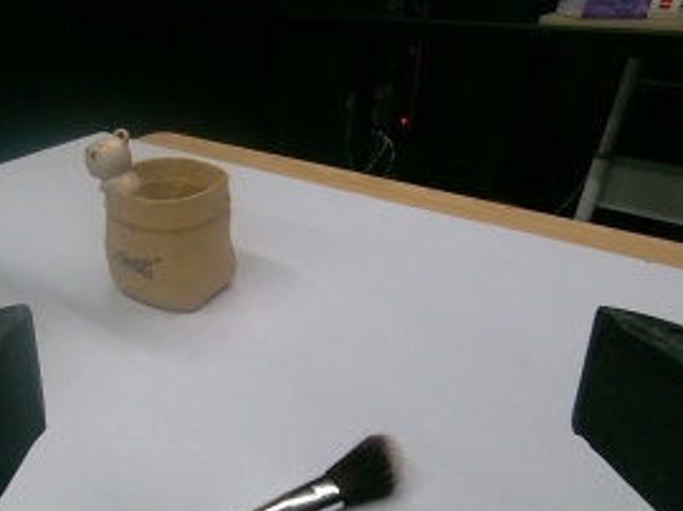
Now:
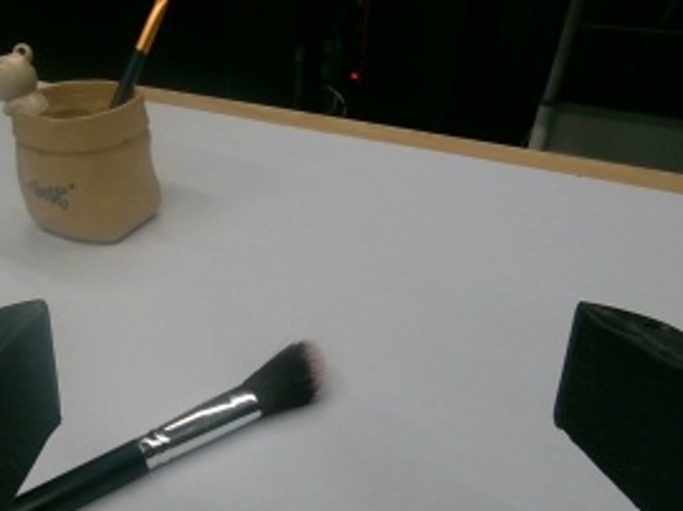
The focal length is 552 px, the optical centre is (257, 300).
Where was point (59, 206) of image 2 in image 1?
[144, 275]
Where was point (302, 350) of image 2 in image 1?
[381, 444]
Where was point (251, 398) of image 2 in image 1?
[334, 490]
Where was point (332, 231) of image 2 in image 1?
[401, 310]
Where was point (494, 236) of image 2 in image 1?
[562, 323]
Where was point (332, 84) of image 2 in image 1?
[382, 129]
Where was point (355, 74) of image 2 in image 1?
[405, 119]
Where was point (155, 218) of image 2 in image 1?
[229, 287]
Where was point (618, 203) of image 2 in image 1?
out of view
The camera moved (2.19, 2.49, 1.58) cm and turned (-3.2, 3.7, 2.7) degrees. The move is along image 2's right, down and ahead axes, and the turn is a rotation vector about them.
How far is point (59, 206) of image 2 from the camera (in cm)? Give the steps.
Same point in image 1: (144, 275)
Lens distortion: small
Without the rotation = (144, 275) rotated by (3.2, -3.7, -2.7) degrees = (104, 250)
Disparity in x = 104 − 59 = 45 px
Pixels from centre = 104 − 257 = -153 px
Depth = (focal length × move right − pixels from centre × move ahead) ÷ disparity = (552 × 2.19 − (-153) × 1.58) ÷ 45 = (1208.88 − (-241.74)) ÷ 45 = 1450.62 ÷ 45 = 32.2 cm
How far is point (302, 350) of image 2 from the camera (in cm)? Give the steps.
Same point in image 1: (381, 444)
Lens distortion: small
Without the rotation = (381, 444) rotated by (3.2, -3.7, -2.7) degrees = (348, 405)
Disparity in y = 405 − 350 = 55 px
Pixels from centre = 405 − 300 = 105 px
Depth = (focal length × move down − pixels from centre × move ahead) ÷ disparity = (552 × 2.49 − 105 × 1.58) ÷ 55 = (1374.48 − 165.9) ÷ 55 = 1208.58 ÷ 55 = 22.0 cm
